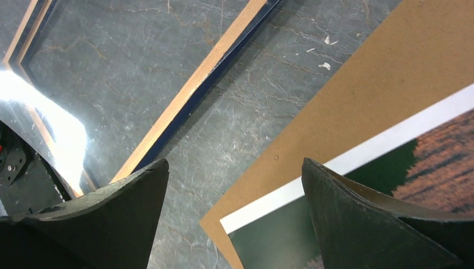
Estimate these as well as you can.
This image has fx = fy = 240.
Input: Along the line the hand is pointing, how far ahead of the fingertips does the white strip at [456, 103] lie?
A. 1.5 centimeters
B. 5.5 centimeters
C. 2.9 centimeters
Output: B
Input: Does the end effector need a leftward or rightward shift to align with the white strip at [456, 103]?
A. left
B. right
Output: B
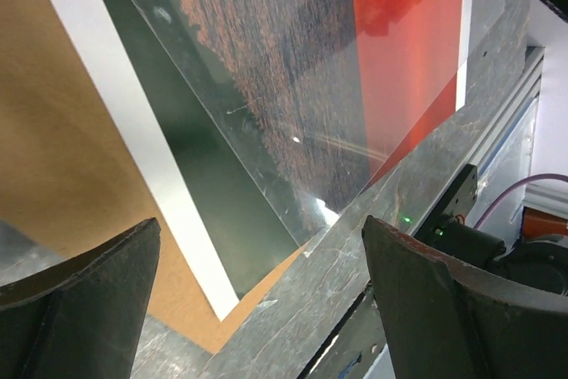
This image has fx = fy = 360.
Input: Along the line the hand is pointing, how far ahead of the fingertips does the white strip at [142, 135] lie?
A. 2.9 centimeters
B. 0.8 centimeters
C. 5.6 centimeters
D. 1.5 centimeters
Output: A
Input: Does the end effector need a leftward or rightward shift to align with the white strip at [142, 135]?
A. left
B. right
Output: A
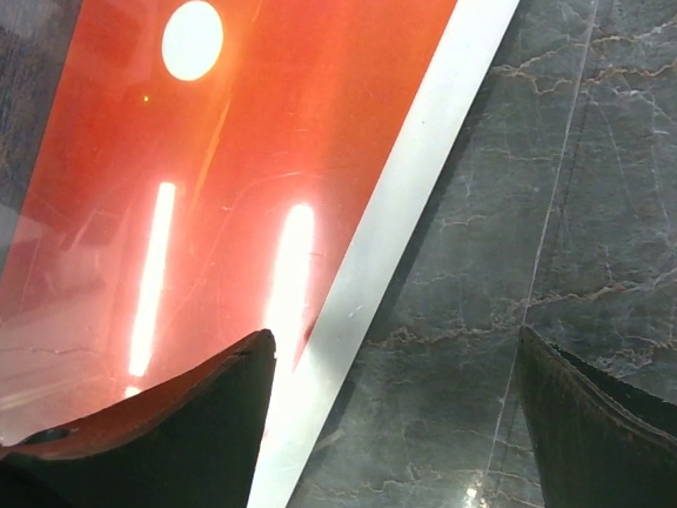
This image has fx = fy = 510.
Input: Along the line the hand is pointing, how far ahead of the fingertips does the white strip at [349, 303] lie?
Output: 1.7 centimeters
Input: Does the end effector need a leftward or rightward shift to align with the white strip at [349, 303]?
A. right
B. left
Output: B
